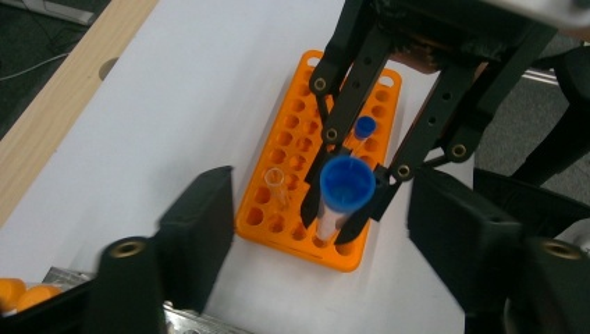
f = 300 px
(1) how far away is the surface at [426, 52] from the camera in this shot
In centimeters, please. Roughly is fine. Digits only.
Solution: 13
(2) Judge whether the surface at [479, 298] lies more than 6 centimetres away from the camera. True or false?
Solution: True
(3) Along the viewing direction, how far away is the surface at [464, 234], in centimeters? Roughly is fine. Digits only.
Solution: 8
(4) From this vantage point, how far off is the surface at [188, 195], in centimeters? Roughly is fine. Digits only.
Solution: 8
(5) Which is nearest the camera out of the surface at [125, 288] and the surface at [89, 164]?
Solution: surface at [125, 288]
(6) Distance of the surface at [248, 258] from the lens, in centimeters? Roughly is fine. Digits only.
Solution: 32
